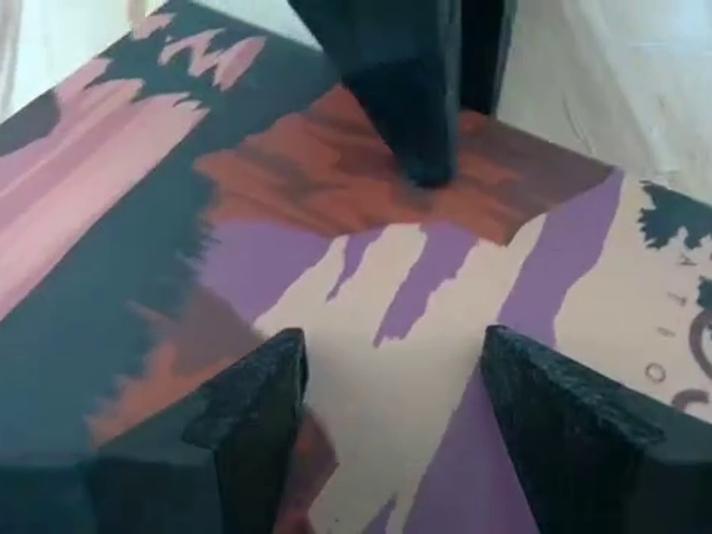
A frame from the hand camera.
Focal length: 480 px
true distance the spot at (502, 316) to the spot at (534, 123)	8.2 cm
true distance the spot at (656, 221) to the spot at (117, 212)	13.5 cm
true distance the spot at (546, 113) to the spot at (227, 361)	13.0 cm
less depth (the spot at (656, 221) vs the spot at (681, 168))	the spot at (656, 221)
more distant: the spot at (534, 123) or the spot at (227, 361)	the spot at (534, 123)
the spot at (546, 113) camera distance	16.1 cm
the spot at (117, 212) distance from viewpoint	12.4 cm
